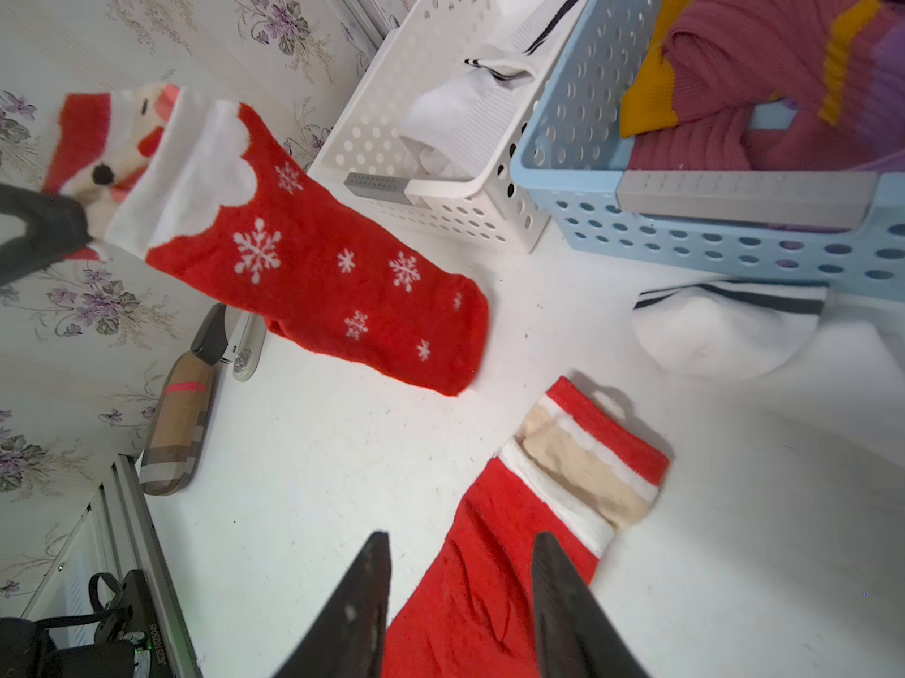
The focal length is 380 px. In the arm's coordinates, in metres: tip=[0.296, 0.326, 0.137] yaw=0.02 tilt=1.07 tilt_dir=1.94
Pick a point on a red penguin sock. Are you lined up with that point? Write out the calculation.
Red penguin sock: pixel (225, 217)
Where the gripper would land, going straight down: (586, 557)
Offset right in the picture ≈ -0.088 m
Offset up in the picture ≈ 0.117 m
Picture right, in the arm's axes = (cos(yaw), sin(yaw)) = (cos(0.02), sin(0.02)) = (1.000, 0.020)
Picture up, in the arm's axes = (-sin(yaw), cos(yaw)) = (-0.020, 1.000)
Move = offset right × picture right + offset up × picture up = -0.088 × (1.000, 0.020) + 0.117 × (-0.020, 1.000) = (-0.090, 0.115) m
Goal = tip + move = (0.296, 0.326) + (-0.090, 0.115) = (0.206, 0.441) m
Distance to move = √((-0.090)² + 0.115²) = 0.146 m
Lined up (within 0.02 m)? 0.146 ≥ 0.02, so no
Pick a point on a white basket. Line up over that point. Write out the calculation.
White basket: pixel (482, 210)
Where the gripper would land, going straight down: (586, 557)
Offset right in the picture ≈ -0.023 m
Offset up in the picture ≈ 0.185 m
Picture right, in the arm's axes = (cos(yaw), sin(yaw)) = (cos(0.02), sin(0.02)) = (1.000, 0.020)
Picture up, in the arm's axes = (-sin(yaw), cos(yaw)) = (-0.020, 1.000)
Move = offset right × picture right + offset up × picture up = -0.023 × (1.000, 0.020) + 0.185 × (-0.020, 1.000) = (-0.027, 0.185) m
Goal = tip + move = (0.296, 0.326) + (-0.027, 0.185) = (0.269, 0.511) m
Distance to move = √((-0.027)² + 0.185²) = 0.187 m
Already lined up (within 0.02 m)? 0.187 ≥ 0.02, so no
